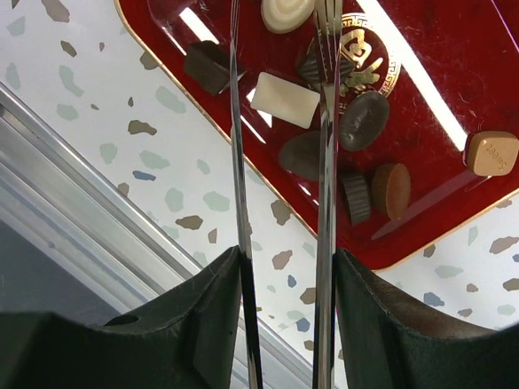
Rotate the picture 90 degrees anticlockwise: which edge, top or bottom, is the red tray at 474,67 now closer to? top
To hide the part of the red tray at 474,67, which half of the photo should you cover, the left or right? right
